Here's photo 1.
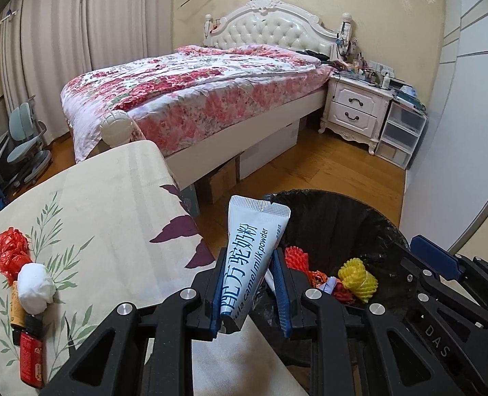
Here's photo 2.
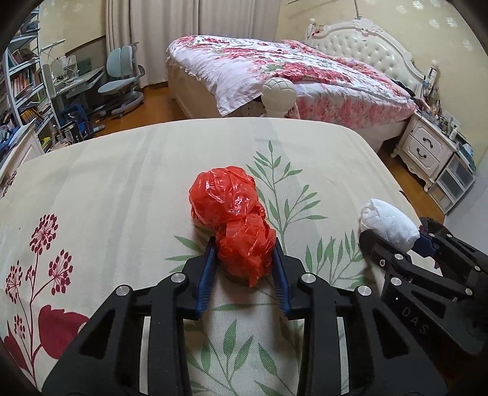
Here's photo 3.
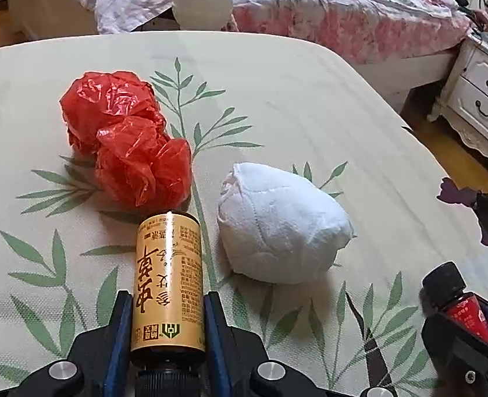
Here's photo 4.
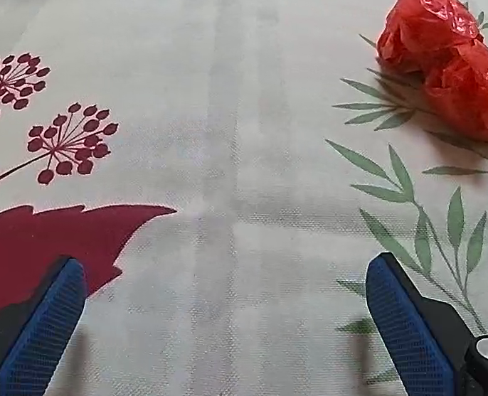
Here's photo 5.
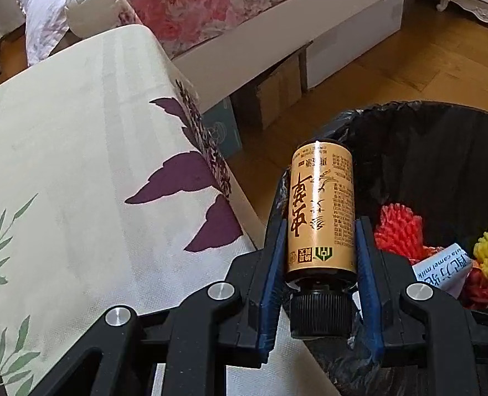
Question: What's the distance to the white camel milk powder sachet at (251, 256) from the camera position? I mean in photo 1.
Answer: Somewhere near 10.3 cm.

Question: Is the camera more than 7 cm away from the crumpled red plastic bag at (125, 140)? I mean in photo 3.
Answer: yes

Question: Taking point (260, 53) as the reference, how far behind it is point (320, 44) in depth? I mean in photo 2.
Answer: 109.6 cm behind.

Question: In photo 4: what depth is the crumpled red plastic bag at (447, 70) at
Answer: Around 15.9 cm.

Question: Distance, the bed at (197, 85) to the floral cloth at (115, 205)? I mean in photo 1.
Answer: Close to 63.1 cm.

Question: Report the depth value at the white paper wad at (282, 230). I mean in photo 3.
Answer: It's about 12.2 cm away.

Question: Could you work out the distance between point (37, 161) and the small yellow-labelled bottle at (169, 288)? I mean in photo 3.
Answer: It comes to 11.1 cm.

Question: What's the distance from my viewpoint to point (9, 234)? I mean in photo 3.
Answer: 13.0 cm.

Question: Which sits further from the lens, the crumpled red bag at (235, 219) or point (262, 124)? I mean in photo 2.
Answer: Point (262, 124), by depth.

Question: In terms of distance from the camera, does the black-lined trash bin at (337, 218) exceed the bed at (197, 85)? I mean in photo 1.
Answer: no

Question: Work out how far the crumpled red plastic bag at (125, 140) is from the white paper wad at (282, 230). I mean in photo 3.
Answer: approx 6.7 cm

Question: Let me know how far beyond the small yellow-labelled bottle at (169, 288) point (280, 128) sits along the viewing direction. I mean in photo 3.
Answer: Around 11.8 cm deeper.

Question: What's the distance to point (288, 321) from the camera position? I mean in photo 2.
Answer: Somewhere near 9.8 cm.

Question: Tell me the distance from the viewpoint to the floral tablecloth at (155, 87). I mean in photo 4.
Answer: Depth: 19.1 cm.

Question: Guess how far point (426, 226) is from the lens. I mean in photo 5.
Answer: It's about 29.8 cm away.

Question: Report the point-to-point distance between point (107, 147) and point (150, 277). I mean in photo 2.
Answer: roughly 20.1 cm

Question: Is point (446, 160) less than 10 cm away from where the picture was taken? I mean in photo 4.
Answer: no

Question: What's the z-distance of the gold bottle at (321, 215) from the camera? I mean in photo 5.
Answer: About 10.9 cm.

